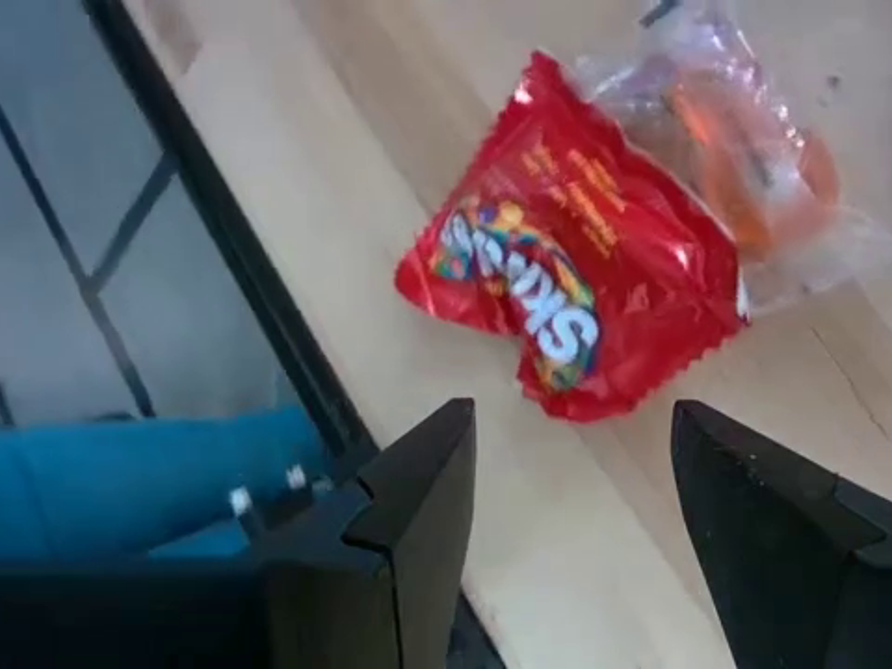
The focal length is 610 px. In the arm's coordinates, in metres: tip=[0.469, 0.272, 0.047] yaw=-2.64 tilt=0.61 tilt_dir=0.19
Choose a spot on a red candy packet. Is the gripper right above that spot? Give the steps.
Red candy packet: at (569, 257)
Spot straight below the gripper: (640, 403)
Error right in the picture ≈ -0.018 m
Error up in the picture ≈ 0.029 m
Picture right, in the arm's axes = (cos(yaw), sin(yaw)) = (cos(-2.64), sin(-2.64)) = (-0.877, -0.481)
Picture up, in the arm's axes = (-sin(yaw), cos(yaw)) = (0.481, -0.877)
Move = error right * picture right + error up * picture up = -0.018 * (-0.877, -0.481) + 0.029 * (0.481, -0.877) = (0.030, -0.017) m
Target = tip + move = (0.469, 0.272) + (0.030, -0.017) = (0.499, 0.255) m
Length of the move = sqrt(0.030^2 + (-0.017)^2) = 0.034 m
Lined up (within 0.02 m)? 0.034 >= 0.02, so no
